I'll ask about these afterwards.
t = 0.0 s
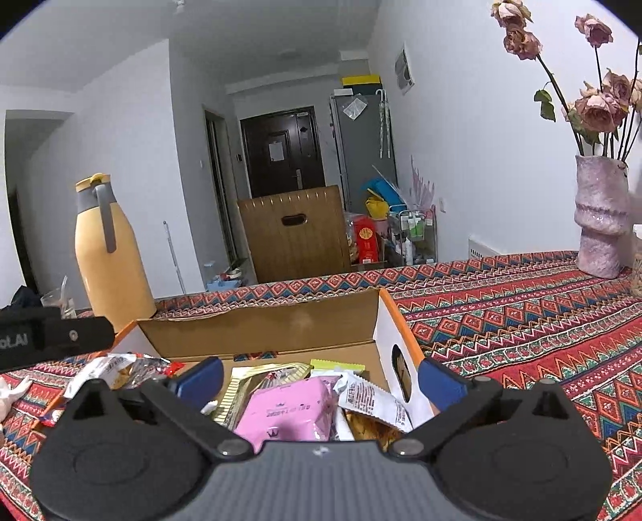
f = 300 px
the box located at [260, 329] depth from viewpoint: 0.35 m
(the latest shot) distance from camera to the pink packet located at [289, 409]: 0.19 m
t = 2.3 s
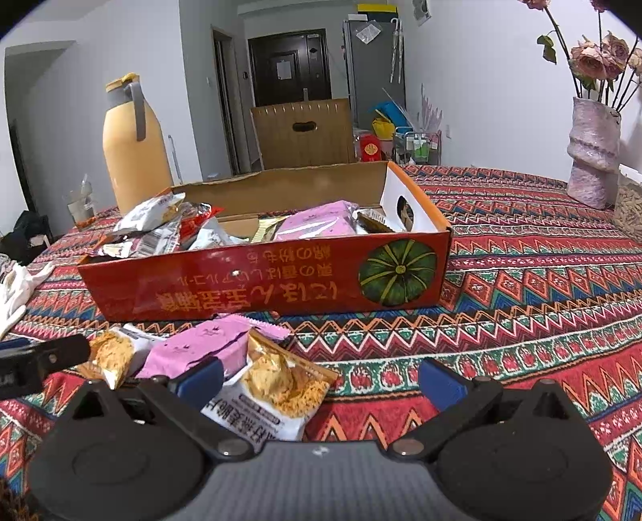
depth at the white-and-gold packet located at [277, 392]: 0.16 m
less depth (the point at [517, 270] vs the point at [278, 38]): the point at [517, 270]
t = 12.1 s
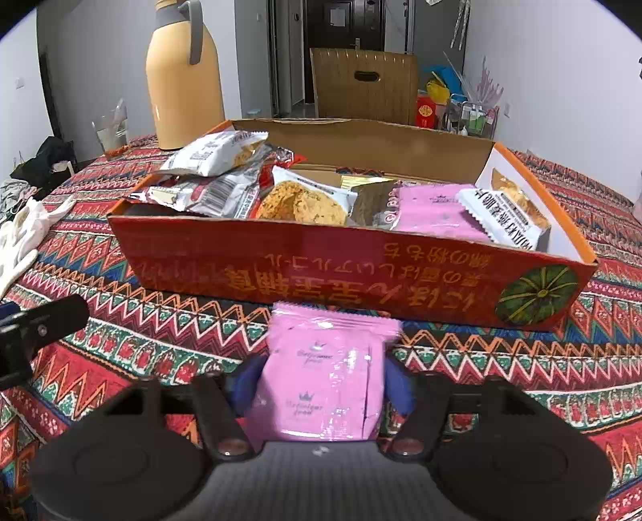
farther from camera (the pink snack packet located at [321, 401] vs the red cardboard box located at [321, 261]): the red cardboard box
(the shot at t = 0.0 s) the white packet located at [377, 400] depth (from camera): 0.19 m
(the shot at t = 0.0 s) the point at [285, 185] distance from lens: 4.55 m
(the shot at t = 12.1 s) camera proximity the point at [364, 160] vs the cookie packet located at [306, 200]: the cookie packet located at [306, 200]
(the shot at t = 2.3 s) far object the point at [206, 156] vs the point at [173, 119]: the point at [206, 156]
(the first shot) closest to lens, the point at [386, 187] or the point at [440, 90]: the point at [440, 90]
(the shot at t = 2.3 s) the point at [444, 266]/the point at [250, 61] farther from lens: the point at [250, 61]
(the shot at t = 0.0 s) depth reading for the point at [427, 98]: 1.49 m
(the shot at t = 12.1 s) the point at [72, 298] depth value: 0.11 m
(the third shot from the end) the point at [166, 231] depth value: 2.54 m
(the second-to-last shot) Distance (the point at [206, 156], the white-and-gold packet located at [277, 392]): 3.01 m
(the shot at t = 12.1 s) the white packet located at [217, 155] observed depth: 0.18 m
